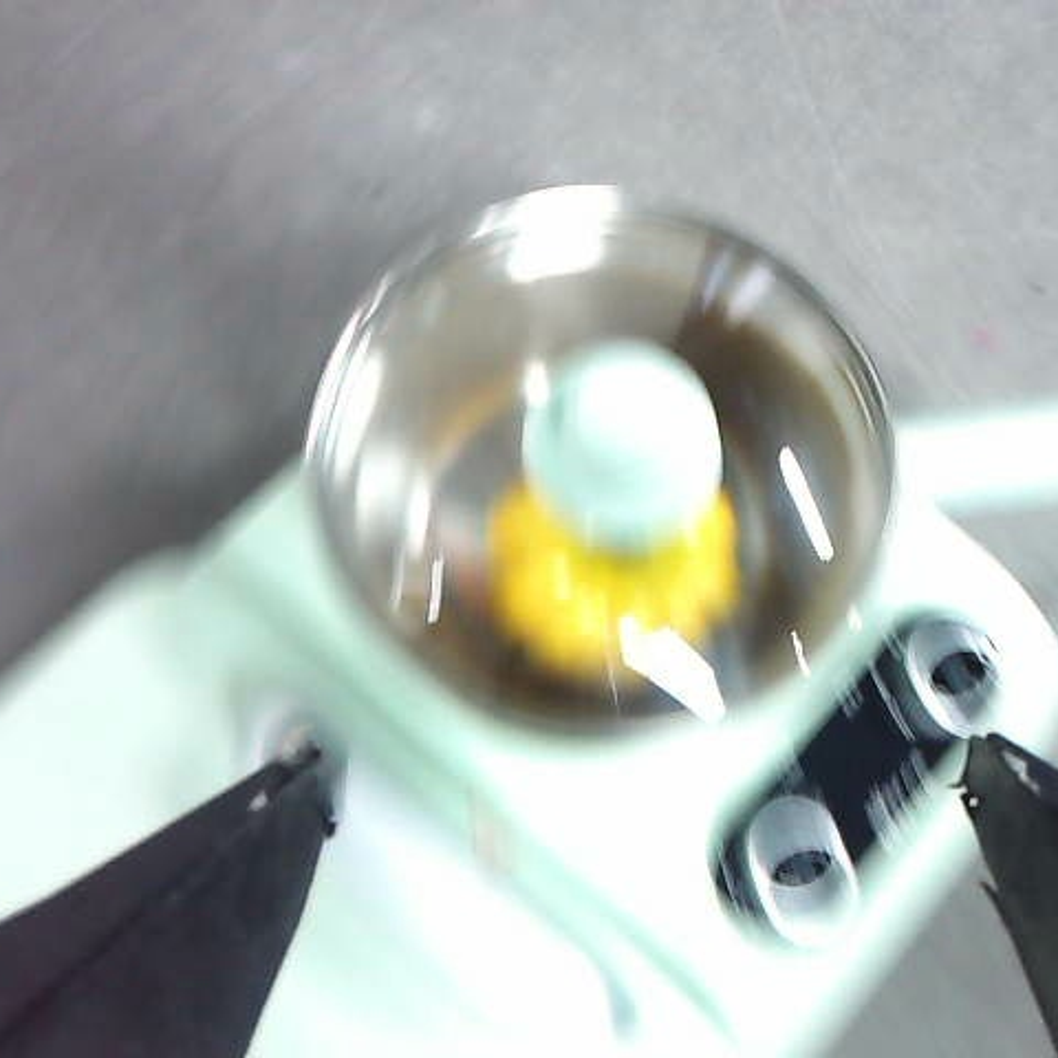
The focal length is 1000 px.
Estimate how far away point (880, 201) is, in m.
0.456
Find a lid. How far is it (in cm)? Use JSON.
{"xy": [598, 446], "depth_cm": 22.5}
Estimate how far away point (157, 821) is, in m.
0.285
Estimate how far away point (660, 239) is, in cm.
27.8
